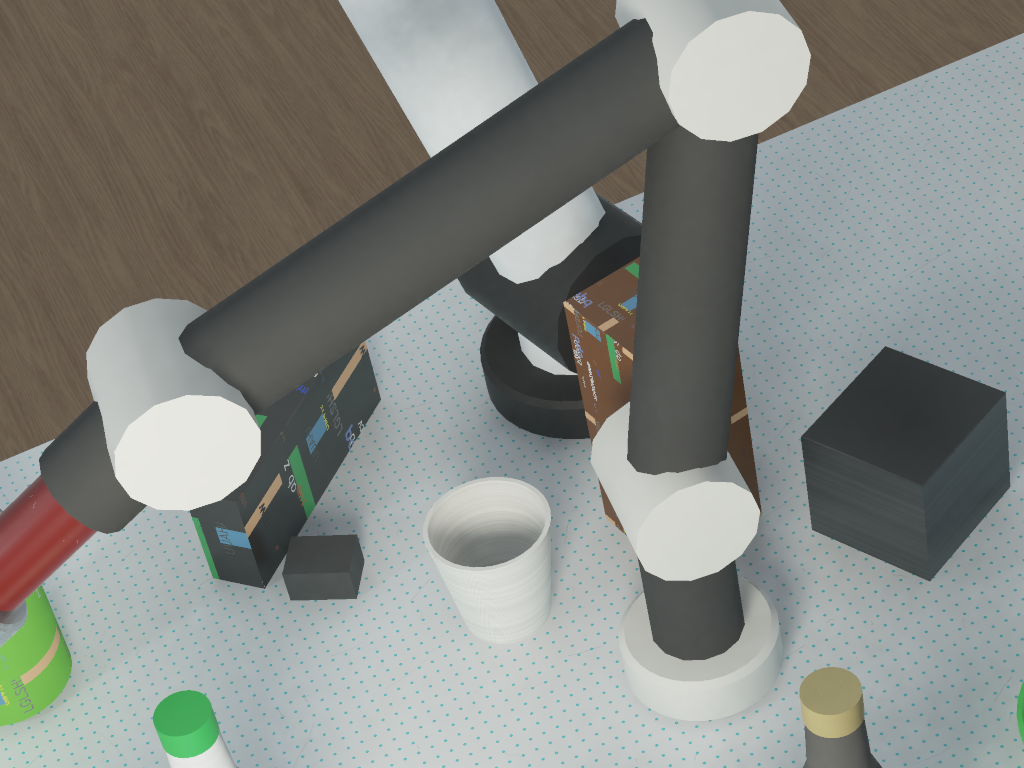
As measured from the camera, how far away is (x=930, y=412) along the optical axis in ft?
5.185

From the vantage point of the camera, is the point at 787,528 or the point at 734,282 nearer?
the point at 734,282

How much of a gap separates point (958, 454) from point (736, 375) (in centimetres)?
14.1

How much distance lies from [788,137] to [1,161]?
1889mm

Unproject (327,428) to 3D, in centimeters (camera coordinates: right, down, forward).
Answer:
(-12.3, 3.0, 172.7)

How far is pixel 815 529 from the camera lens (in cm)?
163.6

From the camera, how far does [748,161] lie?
1311 mm

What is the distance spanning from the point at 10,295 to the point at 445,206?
2.189 meters

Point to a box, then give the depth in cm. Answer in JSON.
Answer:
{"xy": [907, 462], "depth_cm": 155.3}

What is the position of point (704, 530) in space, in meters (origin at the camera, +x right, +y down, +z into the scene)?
(0.107, 0.081, 1.443)

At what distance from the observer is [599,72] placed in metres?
1.263

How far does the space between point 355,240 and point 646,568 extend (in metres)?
0.291

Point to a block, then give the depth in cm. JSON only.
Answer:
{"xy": [323, 567], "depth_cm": 165.1}

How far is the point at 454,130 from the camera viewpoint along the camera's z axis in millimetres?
1558

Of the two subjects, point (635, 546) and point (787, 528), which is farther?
point (787, 528)

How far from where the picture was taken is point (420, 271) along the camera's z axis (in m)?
1.272

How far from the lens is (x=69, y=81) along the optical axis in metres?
3.706

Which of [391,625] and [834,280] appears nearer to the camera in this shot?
[391,625]

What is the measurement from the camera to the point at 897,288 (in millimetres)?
1794
